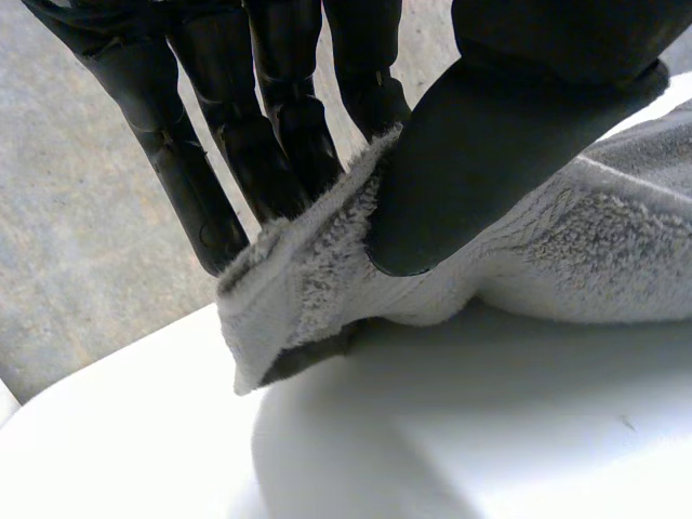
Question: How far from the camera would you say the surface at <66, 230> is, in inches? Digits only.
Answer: 21.3

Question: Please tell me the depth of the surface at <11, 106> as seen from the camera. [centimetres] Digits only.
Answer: 50.2

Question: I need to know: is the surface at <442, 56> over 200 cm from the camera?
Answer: no

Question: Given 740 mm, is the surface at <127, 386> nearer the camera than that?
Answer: yes

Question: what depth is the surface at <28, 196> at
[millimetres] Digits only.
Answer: 522

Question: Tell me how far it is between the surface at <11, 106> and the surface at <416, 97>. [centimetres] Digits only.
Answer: 54.3

